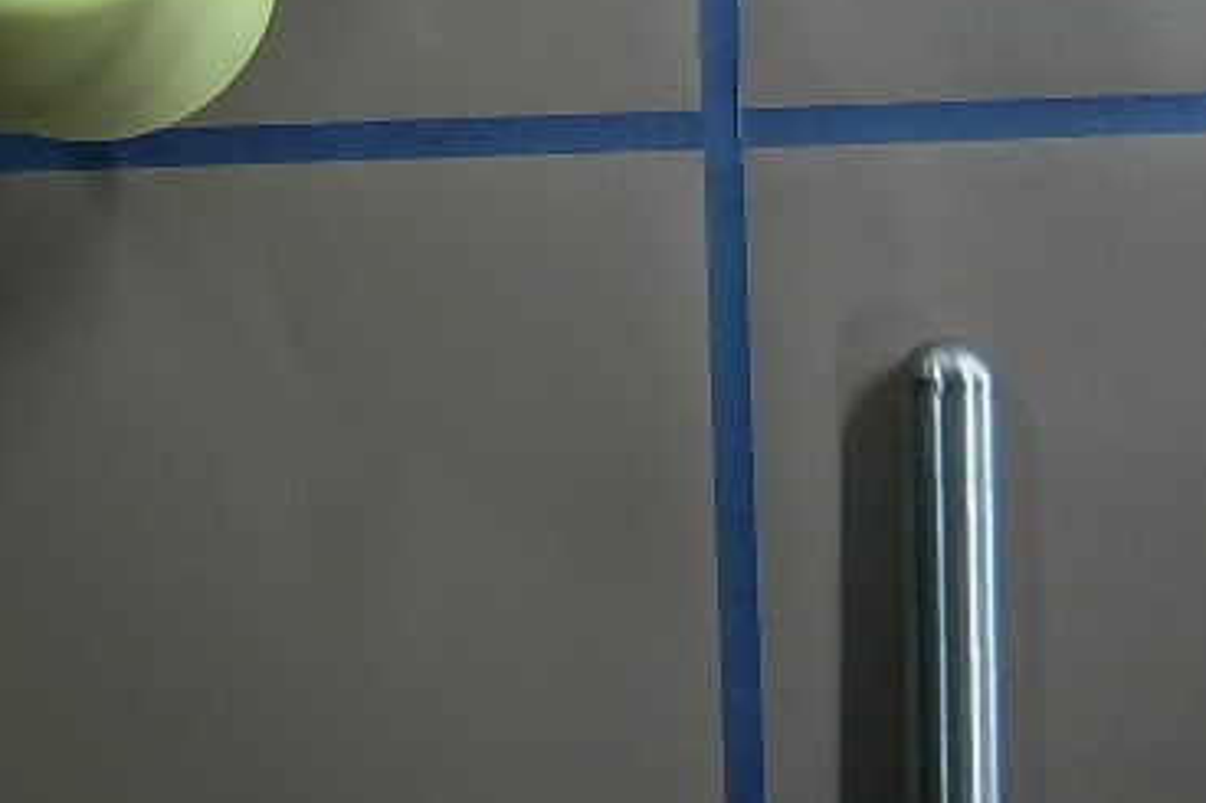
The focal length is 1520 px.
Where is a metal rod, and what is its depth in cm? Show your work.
Position in the image: (955, 748)
Endpoints: (915, 660), (1001, 660)
Size in the image = 1001 - 915 = 86 px
True size: about 2.0 cm
Depth = focal length * true size / size in the image = 1520 * 2.0 / 86 = 35.3 cm
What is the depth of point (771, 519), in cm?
37.3
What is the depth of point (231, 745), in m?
0.377
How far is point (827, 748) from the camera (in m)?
0.372
